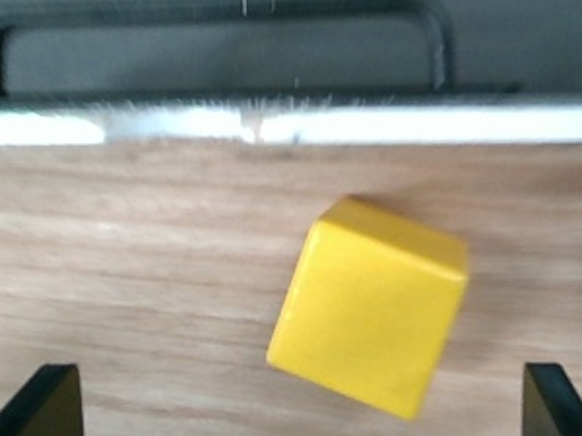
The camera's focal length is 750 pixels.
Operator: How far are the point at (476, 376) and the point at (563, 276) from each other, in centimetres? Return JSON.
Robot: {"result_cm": 4.7}
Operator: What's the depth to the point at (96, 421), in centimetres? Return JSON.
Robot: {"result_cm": 30.4}
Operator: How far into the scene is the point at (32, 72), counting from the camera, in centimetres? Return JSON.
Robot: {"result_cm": 39.2}
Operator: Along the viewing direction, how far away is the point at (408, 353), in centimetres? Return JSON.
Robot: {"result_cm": 22.3}
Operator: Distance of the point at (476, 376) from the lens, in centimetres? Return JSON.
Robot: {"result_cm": 27.0}
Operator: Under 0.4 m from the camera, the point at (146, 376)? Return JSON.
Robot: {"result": true}
